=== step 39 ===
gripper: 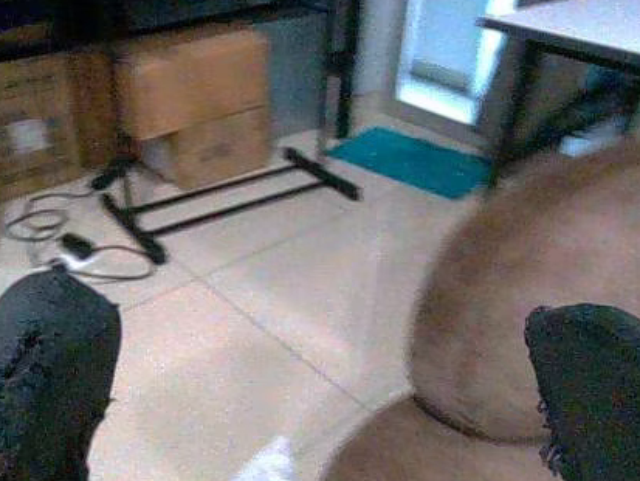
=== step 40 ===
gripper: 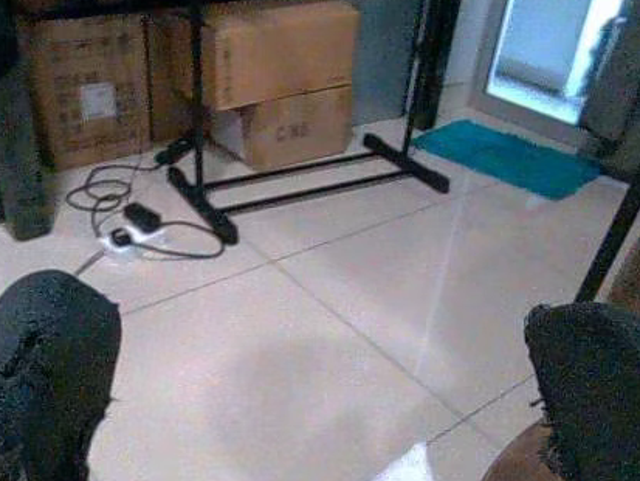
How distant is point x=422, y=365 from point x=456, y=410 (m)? ~0.109 metres
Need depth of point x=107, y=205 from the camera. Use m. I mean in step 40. ~1.516 metres
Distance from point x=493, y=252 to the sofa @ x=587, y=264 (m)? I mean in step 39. ~0.089 metres
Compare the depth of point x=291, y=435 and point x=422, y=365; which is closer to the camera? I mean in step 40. point x=291, y=435
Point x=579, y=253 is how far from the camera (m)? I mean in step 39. ~0.625 metres
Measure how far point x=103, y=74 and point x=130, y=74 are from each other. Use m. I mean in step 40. ~0.074 metres
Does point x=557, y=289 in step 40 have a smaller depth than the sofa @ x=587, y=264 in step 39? no
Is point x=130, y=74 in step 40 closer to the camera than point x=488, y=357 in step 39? no
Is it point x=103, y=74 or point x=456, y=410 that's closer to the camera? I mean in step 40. point x=456, y=410
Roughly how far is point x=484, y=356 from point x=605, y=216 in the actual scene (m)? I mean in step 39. ~0.178 metres
